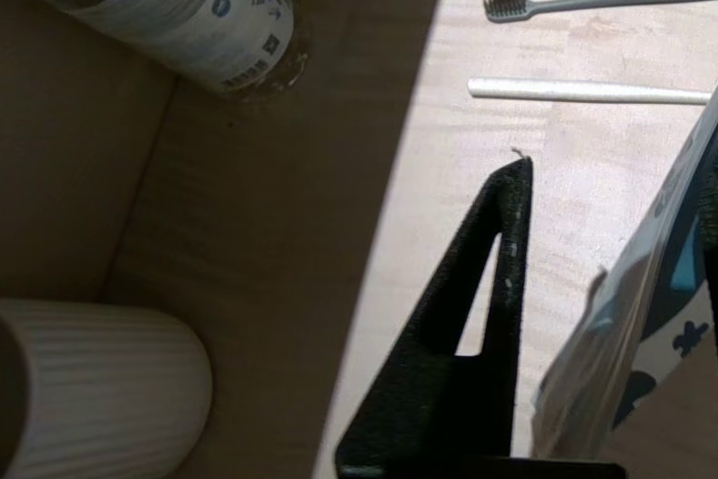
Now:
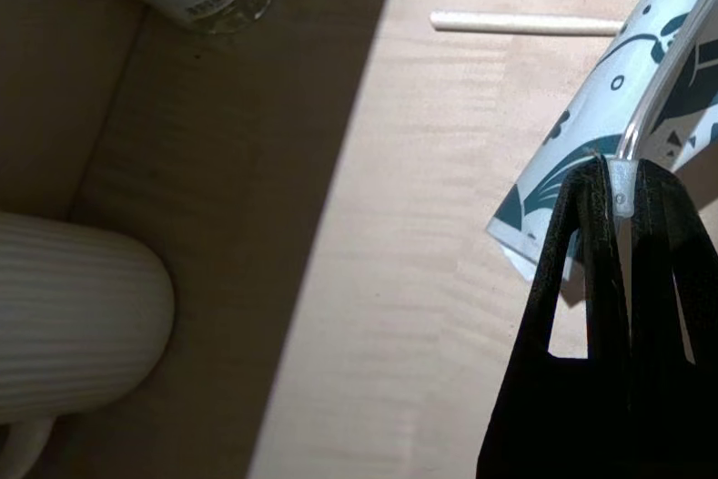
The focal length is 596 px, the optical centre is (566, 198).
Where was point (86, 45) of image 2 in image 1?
[121, 117]
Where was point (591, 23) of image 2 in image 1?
[633, 90]
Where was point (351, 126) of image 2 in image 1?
[389, 196]
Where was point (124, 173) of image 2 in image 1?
[157, 244]
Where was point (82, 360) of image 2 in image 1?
[123, 452]
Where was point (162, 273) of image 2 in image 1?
[199, 351]
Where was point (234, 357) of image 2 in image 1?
[273, 437]
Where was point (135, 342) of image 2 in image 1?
[174, 427]
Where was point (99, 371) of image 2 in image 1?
[140, 460]
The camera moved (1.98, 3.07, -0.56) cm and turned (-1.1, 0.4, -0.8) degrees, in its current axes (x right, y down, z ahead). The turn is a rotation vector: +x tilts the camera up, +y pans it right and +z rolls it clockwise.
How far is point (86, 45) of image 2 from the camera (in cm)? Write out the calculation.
Match in image 1: (121, 117)
Lens distortion: small
With the camera's turn undone = (121, 117) rotated by (1.1, -0.4, 0.8) degrees = (114, 99)
Disparity in y = 99 − 45 = 54 px
Pixels from centre = 99 − 198 = -99 px
Depth = (focal length × move down − pixels from centre × move ahead) ÷ disparity = (596 × 3.07 − (-99) × (-0.56)) ÷ 54 = (1829.72 − 55.44) ÷ 54 = 1774.28 ÷ 54 = 32.9 cm
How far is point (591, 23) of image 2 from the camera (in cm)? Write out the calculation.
Match in image 1: (633, 90)
Lens distortion: small
With the camera's turn undone = (633, 90) rotated by (1.1, -0.4, 0.8) degrees = (631, 79)
Disparity in y = 79 − 23 = 56 px
Pixels from centre = 79 − 198 = -119 px
Depth = (focal length × move down − pixels from centre × move ahead) ÷ disparity = (596 × 3.07 − (-119) × (-0.56)) ÷ 56 = (1829.72 − 66.64) ÷ 56 = 1763.08 ÷ 56 = 31.5 cm
